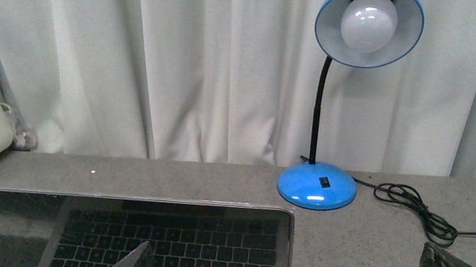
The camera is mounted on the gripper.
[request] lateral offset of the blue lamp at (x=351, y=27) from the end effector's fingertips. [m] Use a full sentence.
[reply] The left/right displacement of the blue lamp at (x=351, y=27) relative to the tool tip is 0.102 meters to the right.
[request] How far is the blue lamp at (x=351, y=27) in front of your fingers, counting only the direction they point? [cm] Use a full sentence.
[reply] Depth-wise, along the approach, the blue lamp at (x=351, y=27) lies in front of the fingers by 32.7 centimeters.
